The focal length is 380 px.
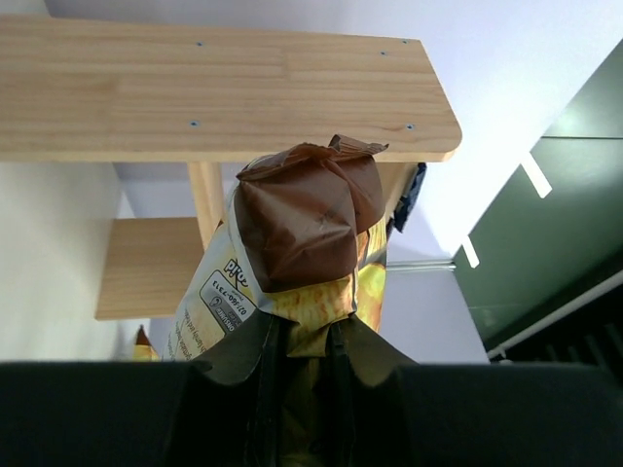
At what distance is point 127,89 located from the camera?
36.1cm

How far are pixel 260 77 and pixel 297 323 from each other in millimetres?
357

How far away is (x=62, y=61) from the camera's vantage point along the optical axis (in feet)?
1.225

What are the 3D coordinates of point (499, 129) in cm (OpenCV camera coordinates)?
(40.8, -23.4, 82.2)

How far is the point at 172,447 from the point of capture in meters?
0.036

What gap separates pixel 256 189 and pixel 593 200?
5.327 feet

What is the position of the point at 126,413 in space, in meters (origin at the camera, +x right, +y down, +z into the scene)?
(-0.015, 0.014, 0.030)

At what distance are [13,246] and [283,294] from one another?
0.441 metres

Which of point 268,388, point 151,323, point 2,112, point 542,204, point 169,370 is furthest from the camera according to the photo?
point 542,204

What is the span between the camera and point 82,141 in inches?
12.65

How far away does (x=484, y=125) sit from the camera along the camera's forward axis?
0.802m

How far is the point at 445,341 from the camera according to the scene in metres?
1.087

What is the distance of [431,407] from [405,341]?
111.6 centimetres

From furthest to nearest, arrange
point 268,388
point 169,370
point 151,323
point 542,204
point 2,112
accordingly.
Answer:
point 542,204 > point 151,323 > point 2,112 > point 268,388 > point 169,370

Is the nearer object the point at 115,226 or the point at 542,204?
the point at 115,226

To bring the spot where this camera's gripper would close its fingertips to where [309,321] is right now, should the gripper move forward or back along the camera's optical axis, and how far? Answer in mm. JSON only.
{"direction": "back", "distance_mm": 52}

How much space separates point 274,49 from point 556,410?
459mm

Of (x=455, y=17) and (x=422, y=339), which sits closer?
(x=455, y=17)

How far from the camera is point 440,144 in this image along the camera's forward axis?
1.224 feet

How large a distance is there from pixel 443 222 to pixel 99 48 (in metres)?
0.913

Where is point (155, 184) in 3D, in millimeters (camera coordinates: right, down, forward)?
(-335, -112, 802)

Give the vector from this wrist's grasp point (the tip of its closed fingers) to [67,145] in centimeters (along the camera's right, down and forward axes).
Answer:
(-20.6, -9.7, 16.8)

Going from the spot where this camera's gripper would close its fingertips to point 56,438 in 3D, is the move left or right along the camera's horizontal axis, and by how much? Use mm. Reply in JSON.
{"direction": "left", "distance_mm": 18}

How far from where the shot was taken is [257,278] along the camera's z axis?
0.332 ft

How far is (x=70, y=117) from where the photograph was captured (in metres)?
0.335

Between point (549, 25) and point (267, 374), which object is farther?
point (549, 25)

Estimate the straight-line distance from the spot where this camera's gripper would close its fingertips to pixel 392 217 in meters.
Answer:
0.339
